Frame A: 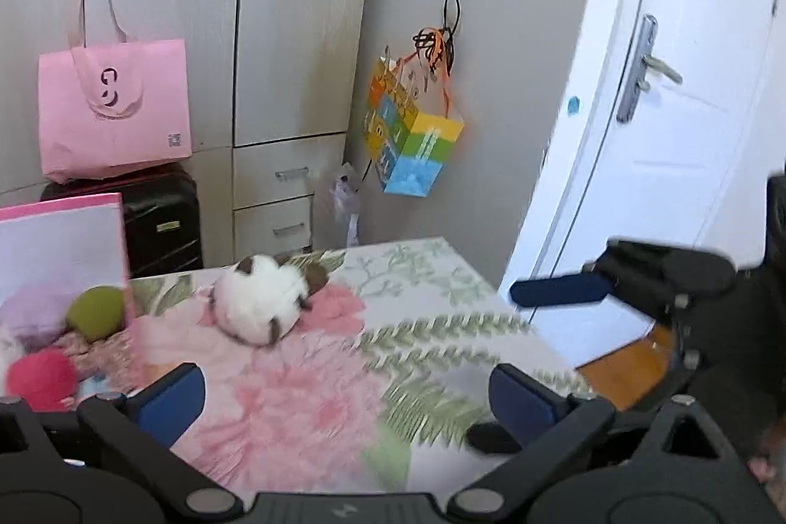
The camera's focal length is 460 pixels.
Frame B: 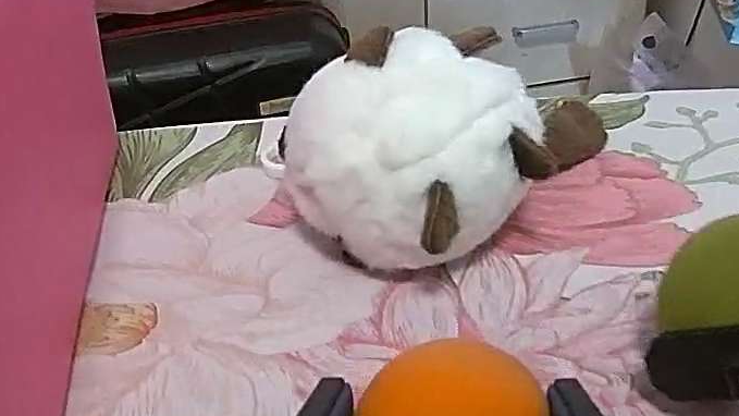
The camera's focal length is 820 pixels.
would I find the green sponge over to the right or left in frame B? Right
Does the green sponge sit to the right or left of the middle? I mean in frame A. Left
